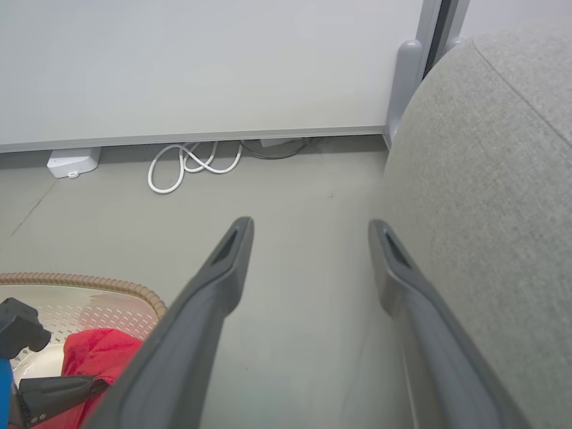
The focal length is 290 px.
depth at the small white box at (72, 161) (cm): 65.0
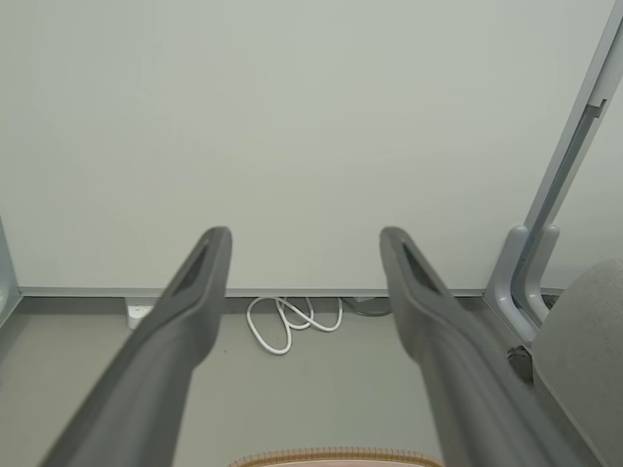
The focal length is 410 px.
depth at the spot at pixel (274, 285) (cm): 76.9
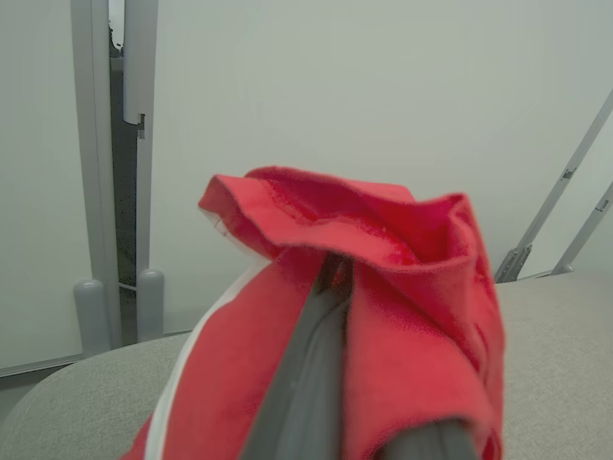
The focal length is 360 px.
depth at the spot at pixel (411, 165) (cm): 66.2
